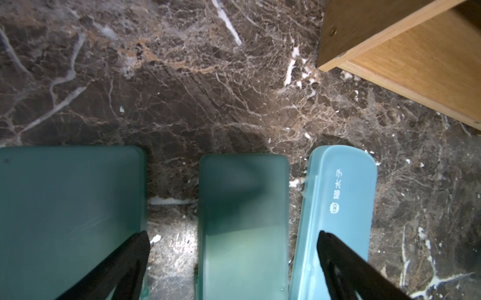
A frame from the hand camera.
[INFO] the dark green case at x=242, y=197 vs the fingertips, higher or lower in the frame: higher
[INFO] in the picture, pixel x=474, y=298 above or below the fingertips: below
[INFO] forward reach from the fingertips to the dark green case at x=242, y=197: 30 millimeters
